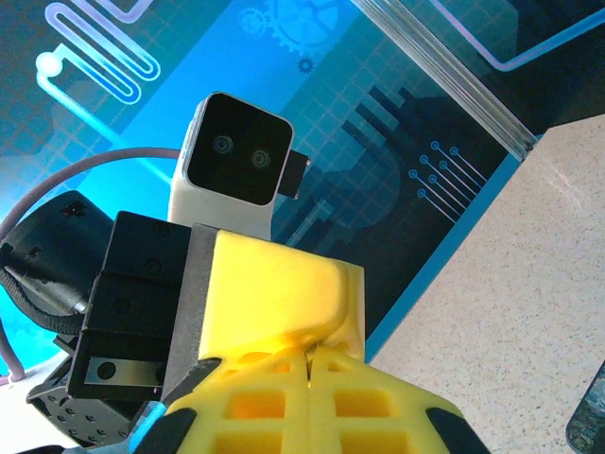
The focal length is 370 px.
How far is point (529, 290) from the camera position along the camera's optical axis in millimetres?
469

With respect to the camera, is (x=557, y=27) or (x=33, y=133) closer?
(x=557, y=27)

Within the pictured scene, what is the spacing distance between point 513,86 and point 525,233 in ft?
0.977

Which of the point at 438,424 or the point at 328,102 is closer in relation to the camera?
the point at 438,424

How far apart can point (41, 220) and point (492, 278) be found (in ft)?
1.811

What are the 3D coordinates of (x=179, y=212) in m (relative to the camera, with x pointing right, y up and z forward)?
(-0.056, 0.008, 0.165)

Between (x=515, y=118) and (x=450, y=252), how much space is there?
30.1cm

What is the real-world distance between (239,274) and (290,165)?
0.098 metres

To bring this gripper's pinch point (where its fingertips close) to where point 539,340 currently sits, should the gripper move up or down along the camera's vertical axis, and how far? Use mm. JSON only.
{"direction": "down", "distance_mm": 88}

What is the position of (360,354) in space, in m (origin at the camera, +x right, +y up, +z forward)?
(0.015, -0.032, 0.097)

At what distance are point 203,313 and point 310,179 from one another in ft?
2.071

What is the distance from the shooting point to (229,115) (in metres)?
0.160

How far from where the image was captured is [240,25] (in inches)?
26.74

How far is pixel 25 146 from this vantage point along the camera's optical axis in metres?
0.634

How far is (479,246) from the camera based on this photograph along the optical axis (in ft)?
2.041

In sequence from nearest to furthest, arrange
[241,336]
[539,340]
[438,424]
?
1. [438,424]
2. [241,336]
3. [539,340]

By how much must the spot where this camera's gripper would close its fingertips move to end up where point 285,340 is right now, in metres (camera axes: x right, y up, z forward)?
(-0.006, 0.009, -0.006)

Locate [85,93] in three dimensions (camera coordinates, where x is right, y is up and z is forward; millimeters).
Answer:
(-385, 243, 646)

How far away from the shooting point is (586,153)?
0.556 m

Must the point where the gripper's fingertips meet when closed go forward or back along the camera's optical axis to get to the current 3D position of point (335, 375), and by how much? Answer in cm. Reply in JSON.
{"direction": "back", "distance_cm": 1.7}

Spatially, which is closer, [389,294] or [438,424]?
[438,424]

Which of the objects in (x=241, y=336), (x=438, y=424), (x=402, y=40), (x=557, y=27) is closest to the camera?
(x=438, y=424)

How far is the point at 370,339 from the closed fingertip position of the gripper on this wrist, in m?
0.687

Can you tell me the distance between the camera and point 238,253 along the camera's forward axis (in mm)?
96

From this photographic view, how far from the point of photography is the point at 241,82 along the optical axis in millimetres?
686

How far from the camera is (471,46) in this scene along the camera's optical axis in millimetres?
659

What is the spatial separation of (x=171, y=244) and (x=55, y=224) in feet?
0.293
